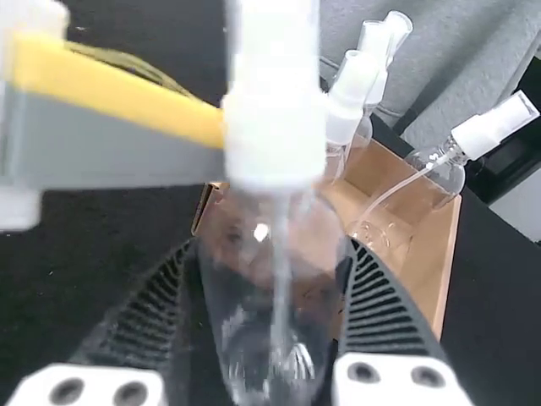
The spot at pixel (438, 118) sits deeper in the scene than the spot at pixel (13, 290), by 443 mm.
Depth-wise, of the spot at pixel (278, 270) and the spot at pixel (91, 245), the nearer is the spot at pixel (278, 270).
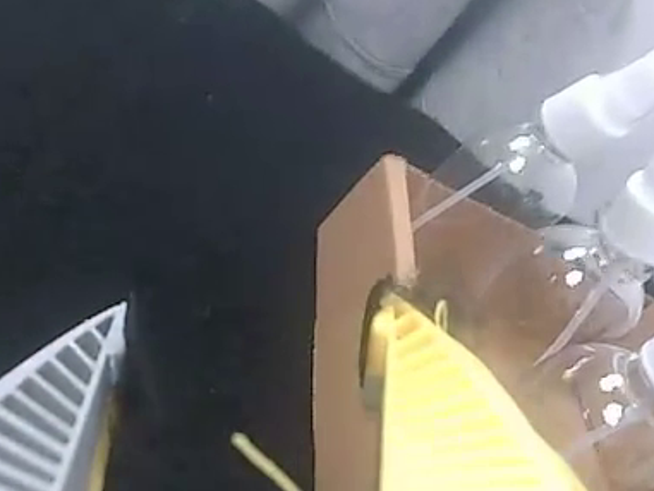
The spot at pixel (105, 141) sits deeper in the scene than the spot at pixel (213, 400), by 53 mm.
Depth-wise, of the spot at pixel (472, 488) and the spot at pixel (169, 363), the nearer is the spot at pixel (472, 488).
